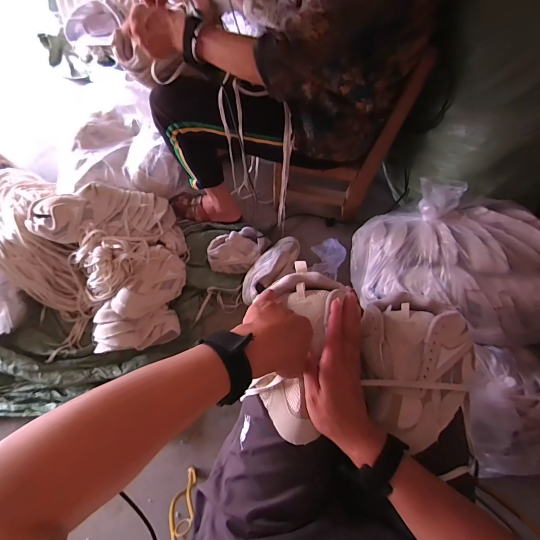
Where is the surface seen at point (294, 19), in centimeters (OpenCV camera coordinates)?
(3.7, -37.6, 49.5)

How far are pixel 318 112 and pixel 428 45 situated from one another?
0.226m

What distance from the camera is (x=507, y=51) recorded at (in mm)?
695

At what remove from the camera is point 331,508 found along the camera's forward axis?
1.361 ft

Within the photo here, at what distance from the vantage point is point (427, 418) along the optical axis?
0.421m

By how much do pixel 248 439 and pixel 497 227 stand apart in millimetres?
679

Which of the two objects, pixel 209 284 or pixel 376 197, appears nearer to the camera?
pixel 209 284

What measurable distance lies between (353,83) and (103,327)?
788 millimetres

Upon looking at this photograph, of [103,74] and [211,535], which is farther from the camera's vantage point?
[103,74]

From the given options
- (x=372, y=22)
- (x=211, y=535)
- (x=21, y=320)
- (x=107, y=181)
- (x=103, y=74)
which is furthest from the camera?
(x=103, y=74)

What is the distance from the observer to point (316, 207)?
46.88 inches

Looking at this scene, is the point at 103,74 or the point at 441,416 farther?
the point at 103,74

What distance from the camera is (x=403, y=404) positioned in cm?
42.9

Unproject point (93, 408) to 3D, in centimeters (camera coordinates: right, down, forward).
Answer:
(-12.7, 9.9, 23.6)

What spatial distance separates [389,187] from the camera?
1.088 m

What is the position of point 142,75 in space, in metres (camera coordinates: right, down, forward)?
(-0.280, -0.428, 0.725)

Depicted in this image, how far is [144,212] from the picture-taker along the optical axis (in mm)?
990

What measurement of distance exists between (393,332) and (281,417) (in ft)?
0.642

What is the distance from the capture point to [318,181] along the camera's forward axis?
1.098 metres

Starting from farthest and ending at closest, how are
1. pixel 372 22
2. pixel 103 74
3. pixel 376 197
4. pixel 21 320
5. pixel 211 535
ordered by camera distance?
1. pixel 103 74
2. pixel 376 197
3. pixel 21 320
4. pixel 372 22
5. pixel 211 535

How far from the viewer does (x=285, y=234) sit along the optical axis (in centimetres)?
114.6

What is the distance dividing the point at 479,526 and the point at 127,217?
942 mm

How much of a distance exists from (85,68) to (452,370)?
1.697 metres
